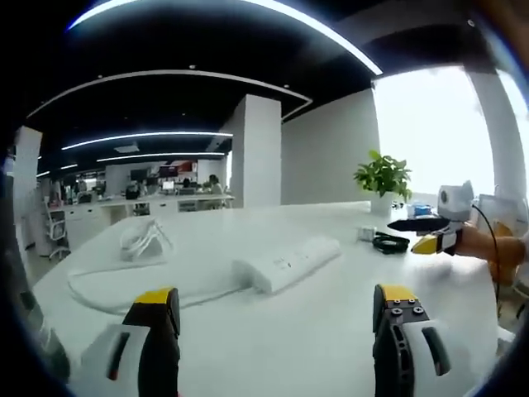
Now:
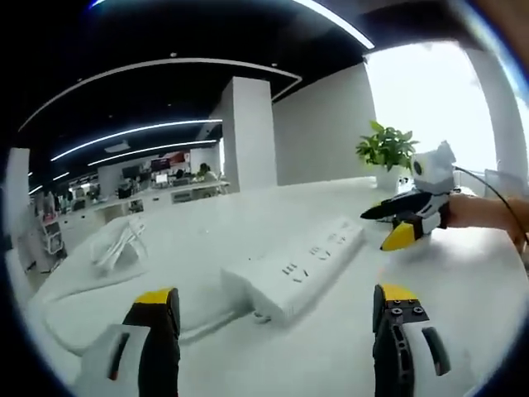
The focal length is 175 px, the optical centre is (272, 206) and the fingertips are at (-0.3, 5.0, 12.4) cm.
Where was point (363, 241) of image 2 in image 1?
[336, 255]
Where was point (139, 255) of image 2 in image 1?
[163, 248]
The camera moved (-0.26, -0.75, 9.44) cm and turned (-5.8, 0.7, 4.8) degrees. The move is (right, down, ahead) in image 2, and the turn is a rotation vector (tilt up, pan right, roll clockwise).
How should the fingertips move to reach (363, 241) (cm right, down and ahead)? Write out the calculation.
In image 1: (336, 255)
Lens distortion: too large to triangulate
Depth by eye ≈ 24.8 cm
Right of the camera ≈ 14.4 cm
Down from the camera ≈ 5.6 cm
Offset = (right, down, depth) - fingertips = (14.4, 5.6, 24.8) - (-0.3, 5.0, 12.4) = (14.7, 0.6, 12.4) cm
If I closed now, would that point be between the fingertips? no
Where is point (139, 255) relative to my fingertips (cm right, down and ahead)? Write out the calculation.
In image 1: (163, 248)
Lens distortion: too large to triangulate
Depth by eye ≈ 22.4 cm
Right of the camera ≈ -22.6 cm
Down from the camera ≈ 8.2 cm
Offset = (right, down, depth) - fingertips = (-22.6, 8.2, 22.4) - (-0.3, 5.0, 12.4) = (-22.3, 3.2, 10.0) cm
If I closed now, would that point be between the fingertips? no
